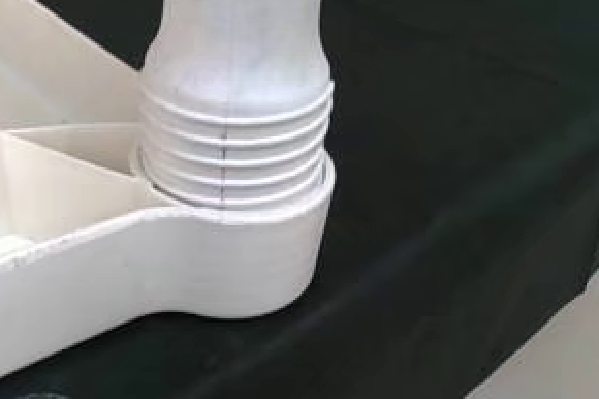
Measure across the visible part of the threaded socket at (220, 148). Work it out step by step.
True size ≈ 4.9 cm
Endpoints: (143, 150), (322, 146)
Size in the image = √((322 - 143)² + (150 - 146)²) = 179 px
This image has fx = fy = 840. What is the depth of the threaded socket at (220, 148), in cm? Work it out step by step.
Distance from the camera = focal length × true size / size in the image = 840 × 4.9 / 179 = 23.0 cm
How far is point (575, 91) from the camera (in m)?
0.423
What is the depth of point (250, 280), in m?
0.243
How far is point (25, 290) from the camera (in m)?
0.211
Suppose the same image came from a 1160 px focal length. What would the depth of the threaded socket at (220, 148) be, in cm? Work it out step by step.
Distance from the camera = focal length × true size / size in the image = 1160 × 4.9 / 179 = 31.8 cm
